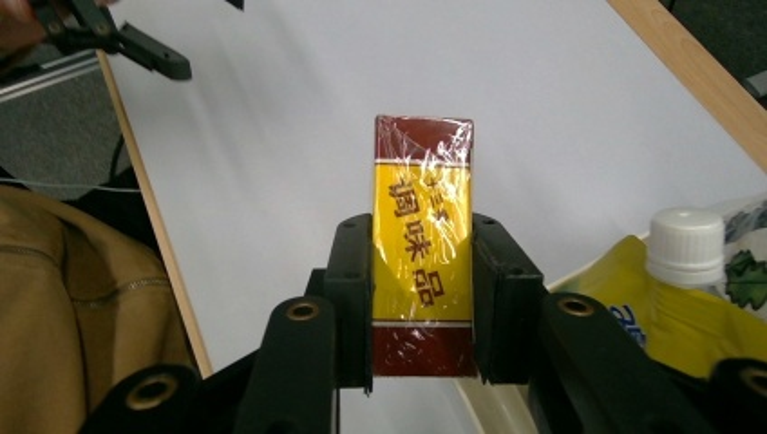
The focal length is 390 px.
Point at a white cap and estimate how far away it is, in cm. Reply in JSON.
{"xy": [686, 245], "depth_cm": 12.5}
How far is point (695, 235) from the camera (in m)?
0.123
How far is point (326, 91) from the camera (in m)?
0.389
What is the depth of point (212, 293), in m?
0.324
